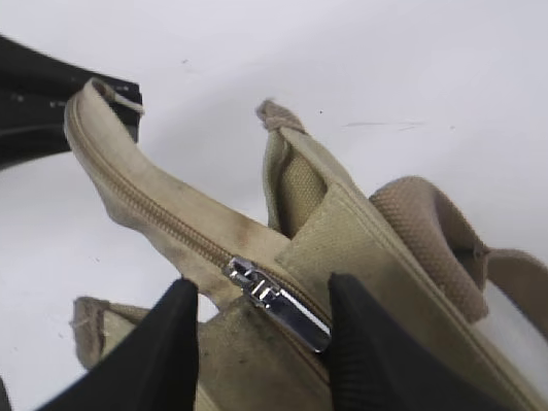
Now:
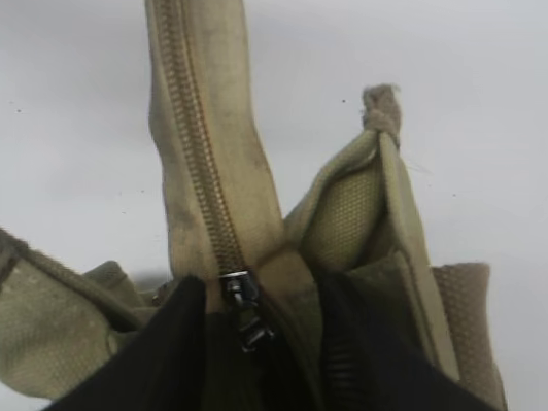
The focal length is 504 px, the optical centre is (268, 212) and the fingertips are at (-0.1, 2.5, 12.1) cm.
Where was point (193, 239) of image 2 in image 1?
[192, 262]
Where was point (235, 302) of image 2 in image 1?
[240, 281]
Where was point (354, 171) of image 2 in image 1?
[286, 162]
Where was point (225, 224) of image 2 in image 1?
[204, 242]
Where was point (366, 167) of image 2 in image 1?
[290, 155]
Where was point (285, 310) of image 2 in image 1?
[278, 271]
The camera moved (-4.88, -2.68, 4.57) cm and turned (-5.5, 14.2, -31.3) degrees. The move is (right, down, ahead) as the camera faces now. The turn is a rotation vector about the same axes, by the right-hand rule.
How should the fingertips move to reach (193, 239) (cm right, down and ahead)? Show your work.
Match in image 1: (192, 262)
Lens distortion: small
With the camera's turn undone = (192, 262) rotated by (5.5, -14.2, 31.3) degrees = (60, 132)
Shift in x = 60 - 193 = -133 px
Pixels from centre = 60 - 268 = -208 px
Depth = (focal length × move right - pixels from centre × move ahead) / shift = (504 × (-4.88) - (-208) × 4.57) / (-133) = (-2459.52 - (-950.56)) / (-133) = -1508.96 / (-133) = 11.3 cm
Right of the camera = (x - centre x) × depth / focal length = (193 - 268) × 11.3 / 504 = -1.7 cm
Down from the camera = (y - centre y) × depth / focal length = (239 - 212) × 11.3 / 504 = 0.6 cm
From the fingertips = (right, down, depth) - fingertips = (-1.7, 0.6, 11.3) - (-0.1, 2.5, 12.1) = (-1.6, -1.9, -0.8) cm
If I closed now, would that point be between the fingertips? no
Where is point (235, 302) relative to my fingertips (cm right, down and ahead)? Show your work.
Match in image 1: (240, 281)
Lens distortion: small
With the camera's turn undone = (240, 281) rotated by (5.5, -14.2, 31.3) degrees = (96, 177)
Shift in x = 96 - 235 = -139 px
Pixels from centre = 96 - 268 = -172 px
Depth = (focal length × move right - pixels from centre × move ahead) / shift = (504 × (-4.88) - (-172) × 4.57) / (-139) = (-2459.52 - (-786.04)) / (-139) = -1673.48 / (-139) = 12.0 cm
Right of the camera = (x - centre x) × depth / focal length = (235 - 268) × 12.0 / 504 = -0.8 cm
Down from the camera = (y - centre y) × depth / focal length = (302 - 212) × 12.0 / 504 = 2.1 cm
From the fingertips = (right, down, depth) - fingertips = (-0.8, 2.1, 12.0) - (-0.1, 2.5, 12.1) = (-0.7, -0.4, -0.1) cm
If I closed now, would that point be between the fingertips? yes
